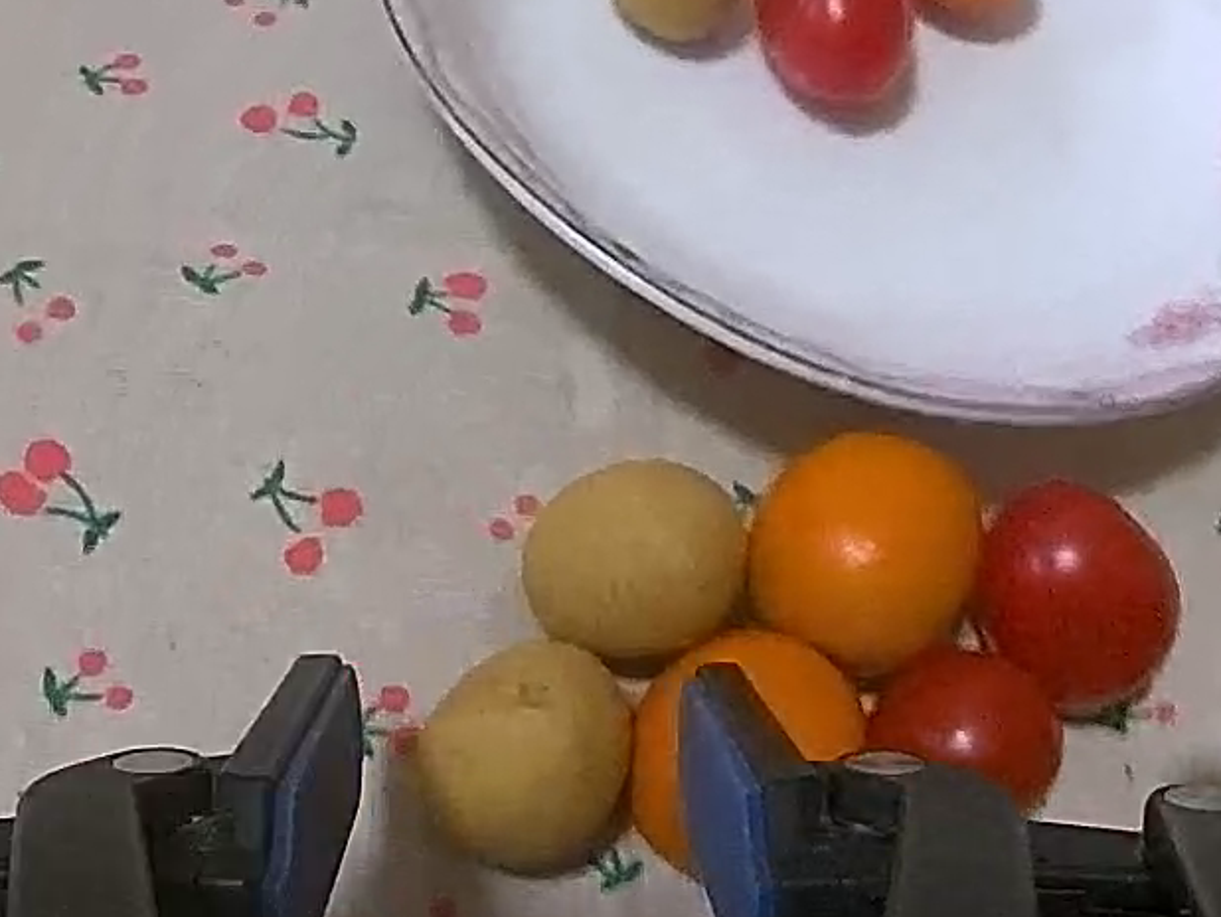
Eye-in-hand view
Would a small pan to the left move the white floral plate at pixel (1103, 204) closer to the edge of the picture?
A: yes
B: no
A: yes
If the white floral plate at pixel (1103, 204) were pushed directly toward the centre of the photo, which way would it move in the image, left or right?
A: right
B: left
B: left
